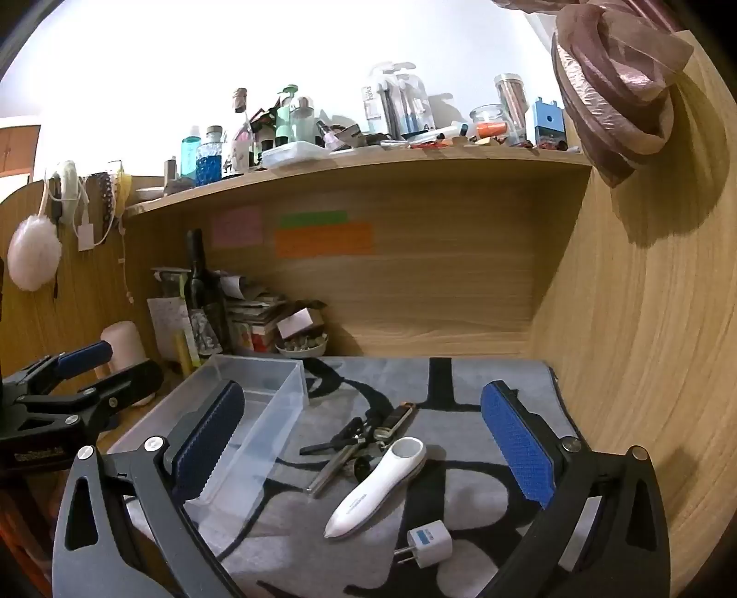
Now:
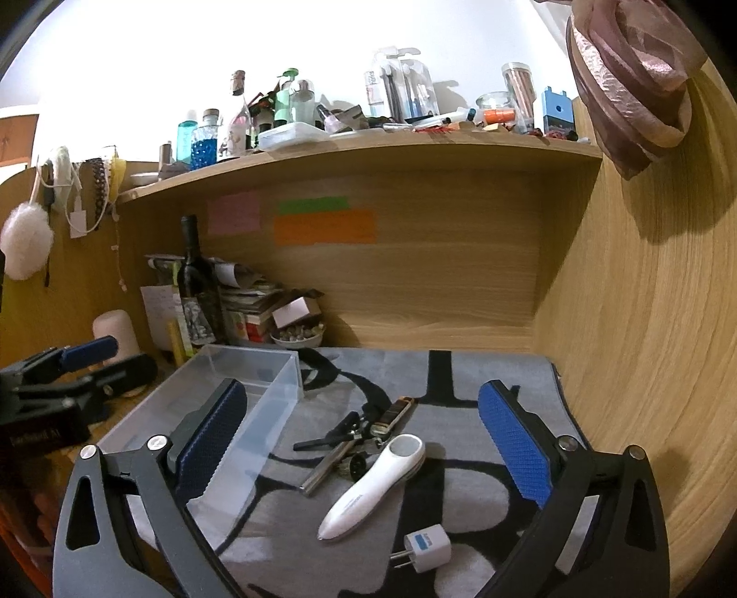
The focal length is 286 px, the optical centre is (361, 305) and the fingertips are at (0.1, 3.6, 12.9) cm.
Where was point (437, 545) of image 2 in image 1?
[438, 540]
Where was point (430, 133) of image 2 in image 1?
[424, 149]
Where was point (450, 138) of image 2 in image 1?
[444, 153]
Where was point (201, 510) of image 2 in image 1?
[213, 513]
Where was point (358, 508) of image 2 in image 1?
[362, 507]
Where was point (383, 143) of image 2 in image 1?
[381, 160]
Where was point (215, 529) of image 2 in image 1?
[225, 531]
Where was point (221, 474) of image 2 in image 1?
[231, 478]
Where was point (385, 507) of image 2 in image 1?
[388, 506]
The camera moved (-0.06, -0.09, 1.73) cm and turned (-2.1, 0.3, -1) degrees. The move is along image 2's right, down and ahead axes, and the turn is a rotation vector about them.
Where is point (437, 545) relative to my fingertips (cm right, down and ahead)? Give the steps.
Match in image 1: (438, 540)
Lens distortion: too large to triangulate
Estimated depth ≈ 15.8 cm
Right of the camera ≈ 6.0 cm
Down from the camera ≈ 18.8 cm
Offset = (right, down, depth) - fingertips = (6.0, 18.8, 15.8) - (0.1, 3.6, 12.9) = (5.9, 15.2, 2.9) cm
Would the fingertips close on that exact spot? no
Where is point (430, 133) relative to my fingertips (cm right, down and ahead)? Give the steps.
Match in image 1: (424, 149)
Lens distortion: too large to triangulate
Estimated depth ≈ 25.4 cm
Right of the camera ≈ 7.3 cm
Down from the camera ≈ -18.2 cm
Offset = (right, down, depth) - fingertips = (7.3, -18.2, 25.4) - (0.1, 3.6, 12.9) = (7.2, -21.8, 12.5) cm
Would the fingertips close on that exact spot? no
